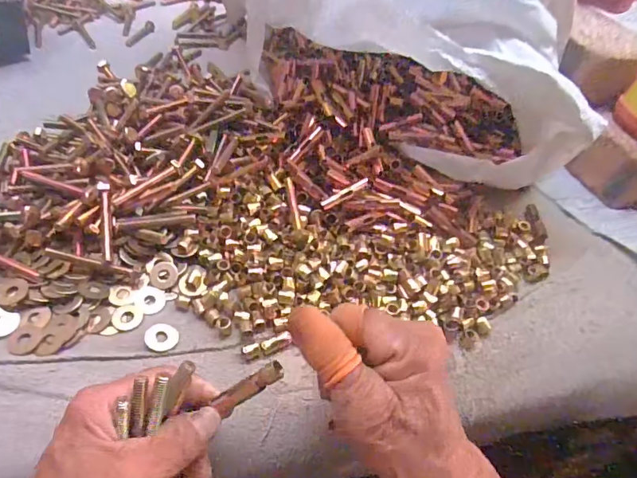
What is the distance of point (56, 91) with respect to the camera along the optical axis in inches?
19.55

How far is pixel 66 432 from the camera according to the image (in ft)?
0.650

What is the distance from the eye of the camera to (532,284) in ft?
1.258

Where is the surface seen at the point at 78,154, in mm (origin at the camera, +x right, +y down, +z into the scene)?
(-194, -69, 349)

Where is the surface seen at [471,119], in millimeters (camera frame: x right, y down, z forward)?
(151, -119, 466)

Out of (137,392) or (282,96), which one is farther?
(282,96)

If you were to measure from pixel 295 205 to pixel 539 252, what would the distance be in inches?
8.39

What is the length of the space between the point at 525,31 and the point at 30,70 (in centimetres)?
52.2

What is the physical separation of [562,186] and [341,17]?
0.275 m

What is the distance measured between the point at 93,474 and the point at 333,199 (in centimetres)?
25.3

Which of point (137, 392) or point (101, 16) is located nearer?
point (137, 392)

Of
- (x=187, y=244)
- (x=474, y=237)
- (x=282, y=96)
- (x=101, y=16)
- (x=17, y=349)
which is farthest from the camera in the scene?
(x=101, y=16)

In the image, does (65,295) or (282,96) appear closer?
(65,295)

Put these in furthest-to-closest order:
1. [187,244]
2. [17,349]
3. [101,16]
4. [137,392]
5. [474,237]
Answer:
[101,16]
[474,237]
[187,244]
[17,349]
[137,392]

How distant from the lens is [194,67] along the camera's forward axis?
550 millimetres

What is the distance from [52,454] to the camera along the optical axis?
19.2 centimetres

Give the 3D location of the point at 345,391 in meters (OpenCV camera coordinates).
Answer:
(0.012, 0.069, 0.208)

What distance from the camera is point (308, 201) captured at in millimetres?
375

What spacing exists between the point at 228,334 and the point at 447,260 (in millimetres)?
179

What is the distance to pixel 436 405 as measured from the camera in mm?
210

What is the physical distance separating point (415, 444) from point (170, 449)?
112mm

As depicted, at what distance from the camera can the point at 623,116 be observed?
46.0cm

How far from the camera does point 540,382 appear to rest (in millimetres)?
330
